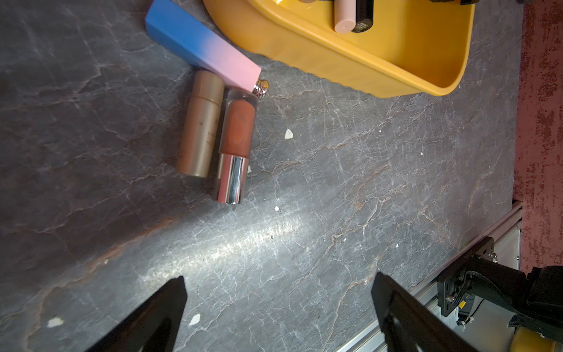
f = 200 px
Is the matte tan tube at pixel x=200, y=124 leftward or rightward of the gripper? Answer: To grasp the matte tan tube at pixel x=200, y=124, the jaws have to slide left.
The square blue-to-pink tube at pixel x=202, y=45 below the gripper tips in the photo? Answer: No.
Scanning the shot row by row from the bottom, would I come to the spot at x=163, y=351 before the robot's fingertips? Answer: Yes.
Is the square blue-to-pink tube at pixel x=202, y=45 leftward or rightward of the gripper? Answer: To grasp the square blue-to-pink tube at pixel x=202, y=45, the jaws have to slide left.
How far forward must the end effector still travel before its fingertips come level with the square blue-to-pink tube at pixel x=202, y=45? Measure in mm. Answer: Counting only the direction the gripper points, the square blue-to-pink tube at pixel x=202, y=45 is ahead of the jaw tips by 83 millimetres.
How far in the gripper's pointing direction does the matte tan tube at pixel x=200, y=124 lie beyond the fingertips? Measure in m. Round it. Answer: The approach depth from the fingertips to the matte tan tube at pixel x=200, y=124 is about 0.07 metres.
